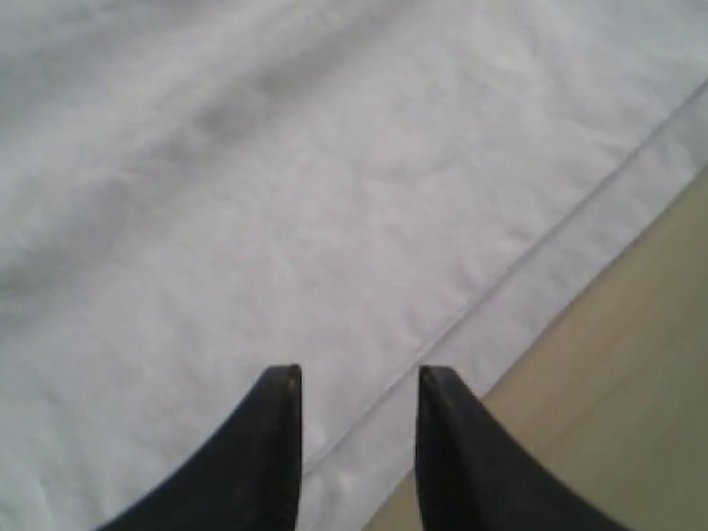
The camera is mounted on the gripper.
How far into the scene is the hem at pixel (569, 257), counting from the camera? It's about 0.199 m away.
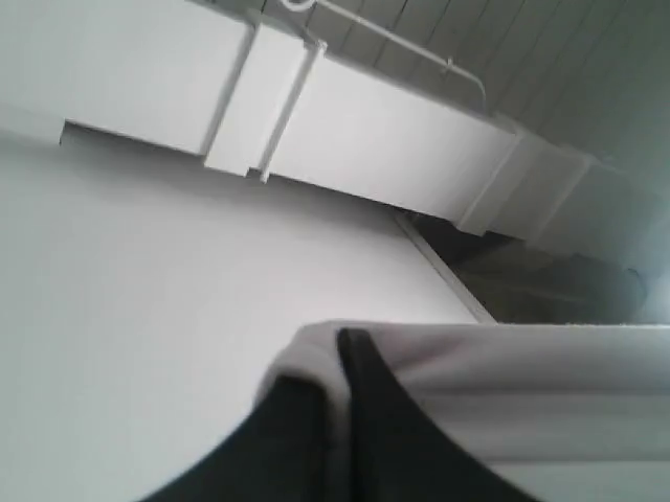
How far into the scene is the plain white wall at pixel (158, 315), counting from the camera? It's about 1.059 m away.
